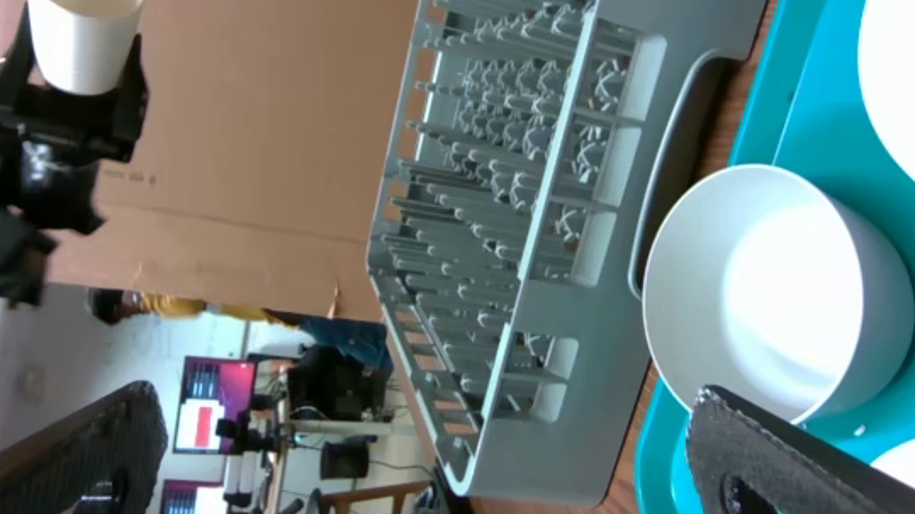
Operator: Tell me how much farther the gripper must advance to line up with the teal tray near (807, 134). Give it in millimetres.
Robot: 196 millimetres
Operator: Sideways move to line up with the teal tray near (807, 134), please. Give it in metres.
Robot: right: 0.192 metres
